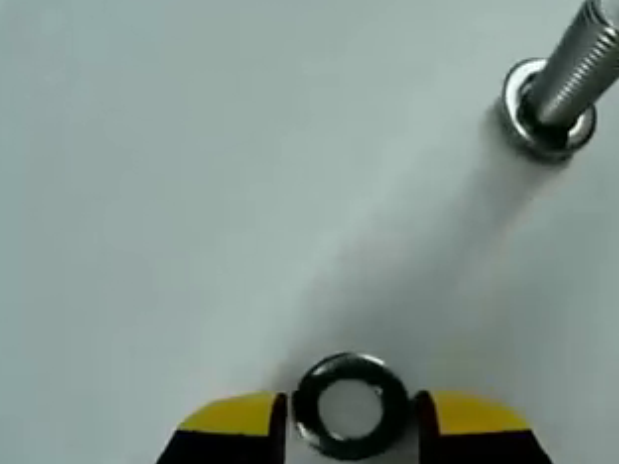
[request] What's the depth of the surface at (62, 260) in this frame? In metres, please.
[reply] 0.152 m
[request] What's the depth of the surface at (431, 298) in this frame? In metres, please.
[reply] 0.131 m
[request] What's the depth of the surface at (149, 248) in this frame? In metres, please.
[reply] 0.147 m
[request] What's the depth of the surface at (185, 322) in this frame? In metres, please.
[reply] 0.141 m
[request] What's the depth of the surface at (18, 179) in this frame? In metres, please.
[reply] 0.164 m
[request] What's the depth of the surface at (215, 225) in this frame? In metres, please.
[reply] 0.145 m
